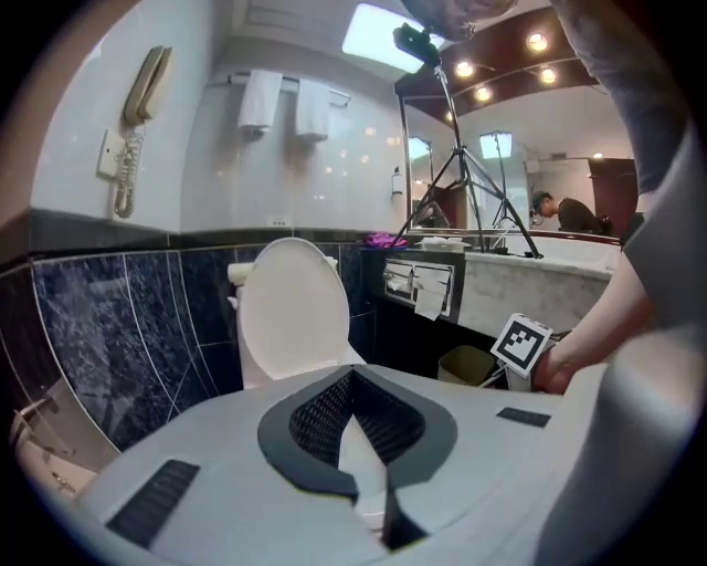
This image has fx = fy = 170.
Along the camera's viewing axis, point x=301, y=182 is 26.0 in out.
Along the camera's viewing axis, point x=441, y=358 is 26.2 in out.
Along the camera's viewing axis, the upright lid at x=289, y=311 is 20.1 in out.
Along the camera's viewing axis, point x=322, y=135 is 22.0 in out.
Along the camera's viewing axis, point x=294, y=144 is 23.8 in out.
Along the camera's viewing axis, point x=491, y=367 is 23.4 in out.
